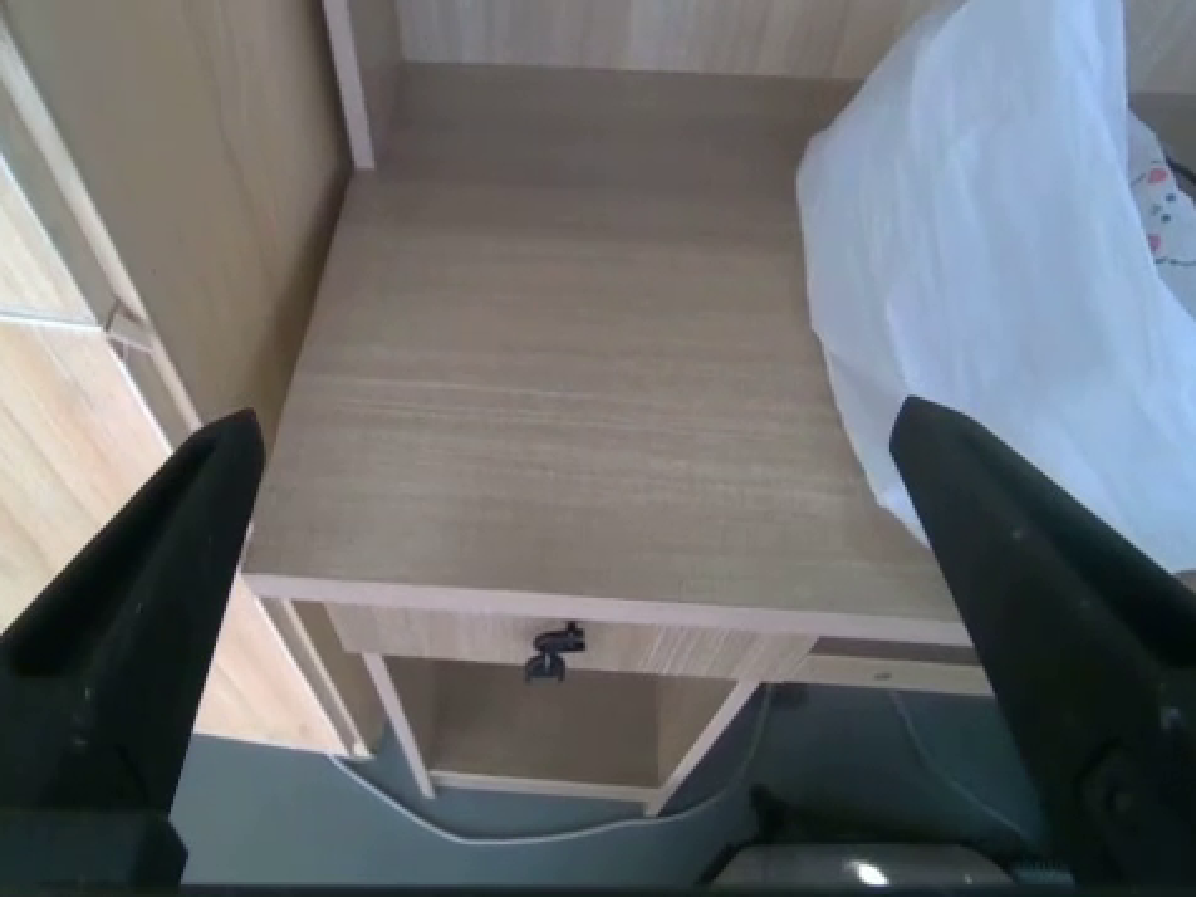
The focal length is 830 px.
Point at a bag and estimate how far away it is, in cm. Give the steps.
Location: (1001, 277)
Edges: (834, 389), (1157, 270)
Size in the image = √((1157 − 834)² + (389 − 270)²) = 344 px
Actual size ≈ 15.6 cm
Distance from the camera = focal length × actual size / size in the image = 830 × 15.6 / 344 = 37.6 cm
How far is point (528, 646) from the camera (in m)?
0.471
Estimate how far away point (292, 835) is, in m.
0.992
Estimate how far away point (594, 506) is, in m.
0.428
